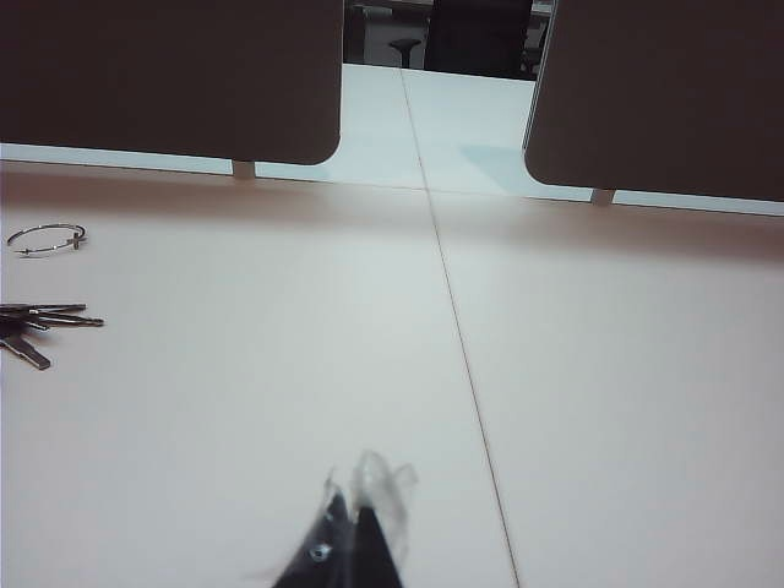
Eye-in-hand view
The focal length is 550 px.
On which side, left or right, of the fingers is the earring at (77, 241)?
Left.
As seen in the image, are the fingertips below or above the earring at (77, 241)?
Below.
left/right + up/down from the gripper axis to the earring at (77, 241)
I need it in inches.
Left 10.2 inches and down 4.1 inches.
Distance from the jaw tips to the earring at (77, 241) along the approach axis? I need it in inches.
Roughly 13.9 inches.
